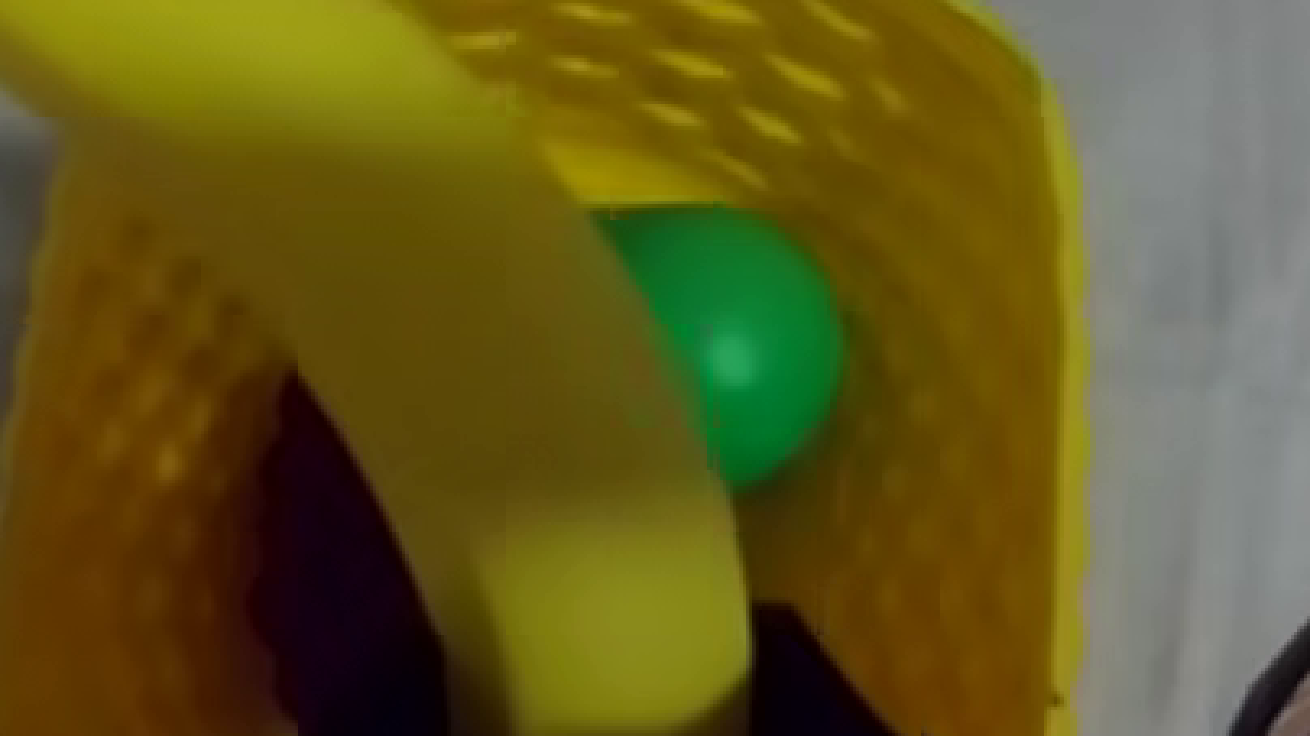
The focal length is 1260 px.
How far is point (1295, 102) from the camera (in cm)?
36.1
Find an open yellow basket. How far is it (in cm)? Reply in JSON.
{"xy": [909, 160], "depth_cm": 27.8}
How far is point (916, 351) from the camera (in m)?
0.277
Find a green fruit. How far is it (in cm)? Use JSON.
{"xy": [750, 335], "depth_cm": 27.4}
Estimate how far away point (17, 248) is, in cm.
33.4
